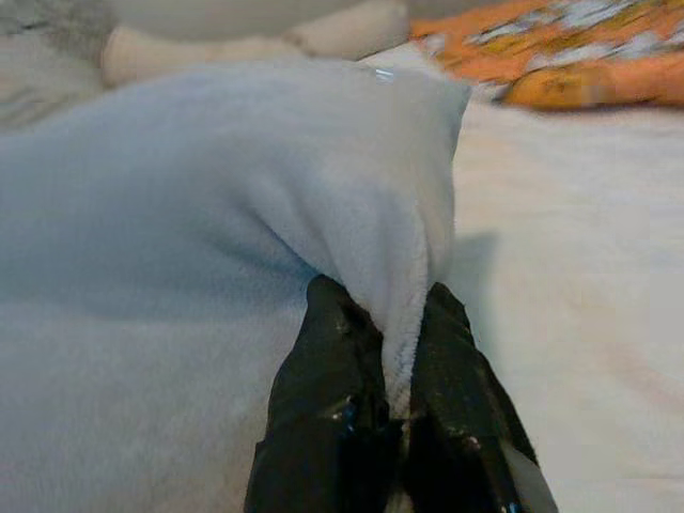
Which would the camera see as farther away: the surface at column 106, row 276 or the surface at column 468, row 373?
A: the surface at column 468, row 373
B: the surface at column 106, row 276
B
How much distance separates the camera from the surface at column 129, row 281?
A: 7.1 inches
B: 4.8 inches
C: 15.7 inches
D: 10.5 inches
B
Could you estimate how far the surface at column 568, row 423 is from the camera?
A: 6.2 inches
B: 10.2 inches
B
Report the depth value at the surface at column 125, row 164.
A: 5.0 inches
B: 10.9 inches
A
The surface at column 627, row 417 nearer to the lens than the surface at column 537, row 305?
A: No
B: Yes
B
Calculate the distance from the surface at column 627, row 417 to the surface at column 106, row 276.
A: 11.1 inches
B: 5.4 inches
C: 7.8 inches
A
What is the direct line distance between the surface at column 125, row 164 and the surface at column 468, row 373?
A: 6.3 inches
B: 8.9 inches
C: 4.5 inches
C
